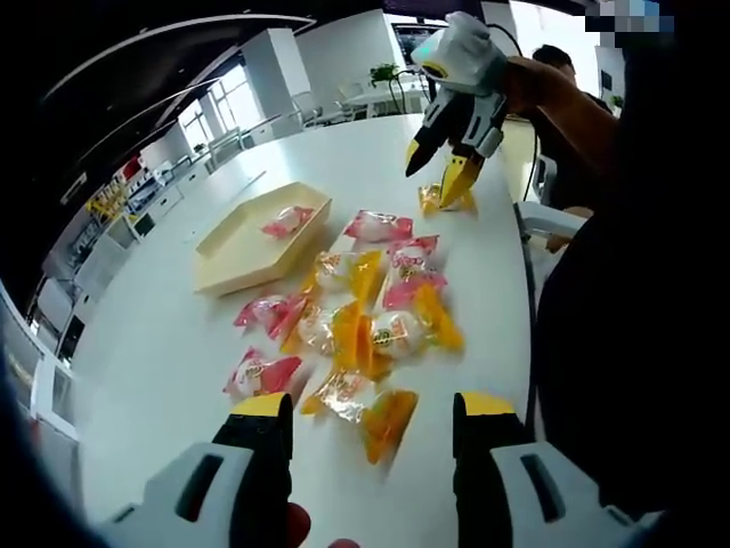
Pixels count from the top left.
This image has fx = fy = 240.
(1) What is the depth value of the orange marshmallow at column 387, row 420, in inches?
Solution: 4.6 inches.
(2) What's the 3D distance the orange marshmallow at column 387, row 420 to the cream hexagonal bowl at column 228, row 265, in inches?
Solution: 10.6 inches.
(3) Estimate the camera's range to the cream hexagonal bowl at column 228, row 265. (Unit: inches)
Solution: 10.9 inches.
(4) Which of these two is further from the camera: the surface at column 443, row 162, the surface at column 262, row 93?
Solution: The surface at column 262, row 93.
